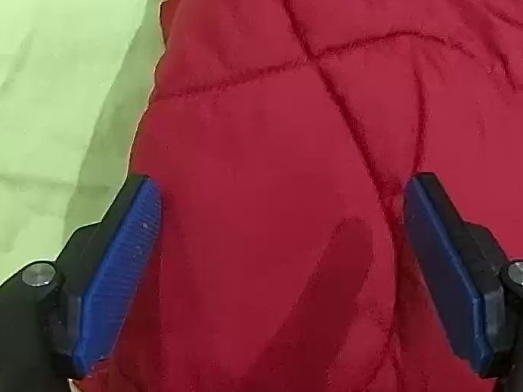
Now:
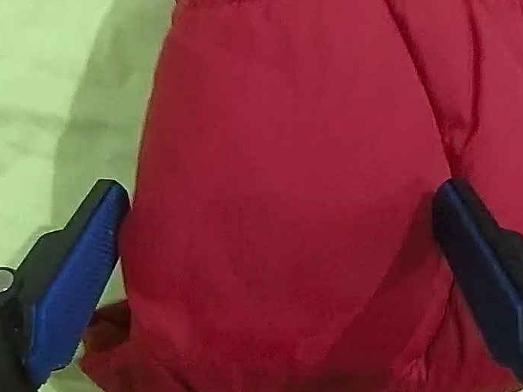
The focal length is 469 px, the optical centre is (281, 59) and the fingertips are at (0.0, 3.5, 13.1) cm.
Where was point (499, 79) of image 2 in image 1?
[445, 144]
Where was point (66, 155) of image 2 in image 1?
[75, 213]
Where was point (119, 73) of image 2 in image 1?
[118, 145]
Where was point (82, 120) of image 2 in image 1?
[87, 184]
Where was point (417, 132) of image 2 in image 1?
[356, 198]
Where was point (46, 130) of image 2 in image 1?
[58, 193]
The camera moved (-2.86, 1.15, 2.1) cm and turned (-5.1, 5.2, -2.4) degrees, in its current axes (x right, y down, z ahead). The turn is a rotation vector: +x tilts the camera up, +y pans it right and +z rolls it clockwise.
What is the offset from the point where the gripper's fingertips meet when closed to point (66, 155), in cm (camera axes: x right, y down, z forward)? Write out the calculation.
Same point in image 1: (75, 213)
Lens distortion: too large to triangulate
Depth by eye ≈ 15.0 cm
Right of the camera ≈ -7.5 cm
Down from the camera ≈ 3.4 cm
Offset = (right, down, depth) - fingertips = (-7.5, 3.4, 15.0) - (0.0, 3.5, 13.1) = (-7.5, -0.1, 1.9) cm
Is that point where the fingertips would close? no
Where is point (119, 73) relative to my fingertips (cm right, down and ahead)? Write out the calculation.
Same point in image 1: (118, 145)
Lens distortion: small
Corrected for the turn = (118, 145) rotated by (5.1, -5.2, 2.4) degrees = (68, 97)
Disparity in x = 68 - 119 = -51 px
Pixels from centre = 68 - 281 = -213 px
Depth = (focal length · move right - pixels from centre · move ahead) / disparity = (469 · (-2.86) - (-213) · 2.1) / (-51) = (-1341.34 - (-447.3)) / (-51) = -894.04 / (-51) = 17.5 cm
Right of the camera ≈ -6.3 cm
Down from the camera ≈ 0.6 cm
Offset = (right, down, depth) - fingertips = (-6.3, 0.6, 17.5) - (0.0, 3.5, 13.1) = (-6.3, -2.9, 4.4) cm
Is that point where the fingertips would close? no
